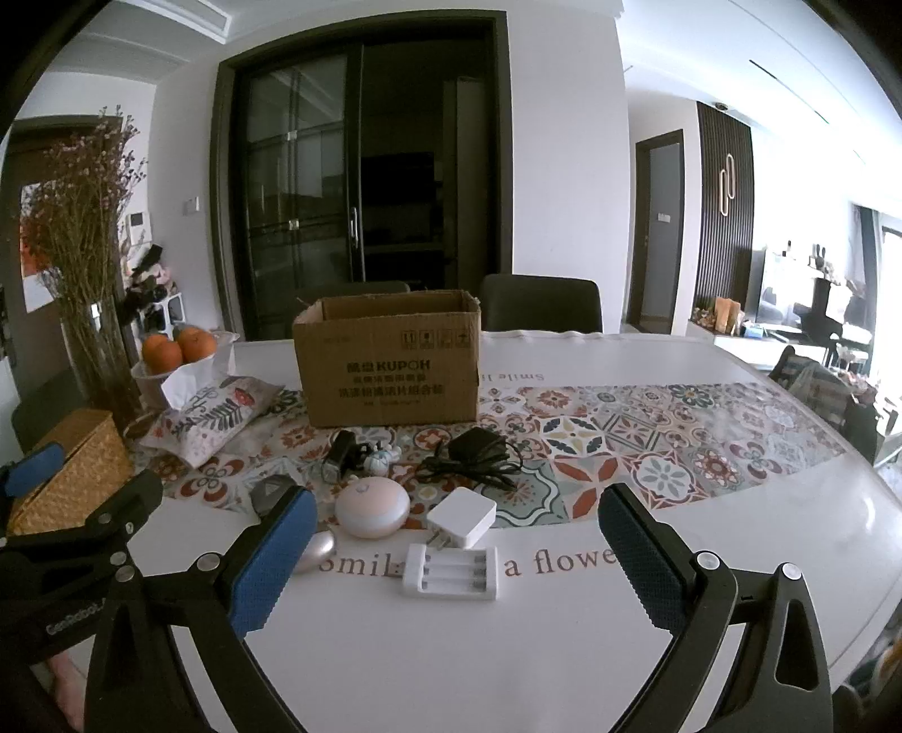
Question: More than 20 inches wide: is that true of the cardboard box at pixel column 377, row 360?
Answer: Nope.

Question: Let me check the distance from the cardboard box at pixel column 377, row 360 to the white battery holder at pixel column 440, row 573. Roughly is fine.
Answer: 10 inches.

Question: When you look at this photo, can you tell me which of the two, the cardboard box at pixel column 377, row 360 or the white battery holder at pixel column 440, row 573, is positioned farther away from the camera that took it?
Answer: The cardboard box.

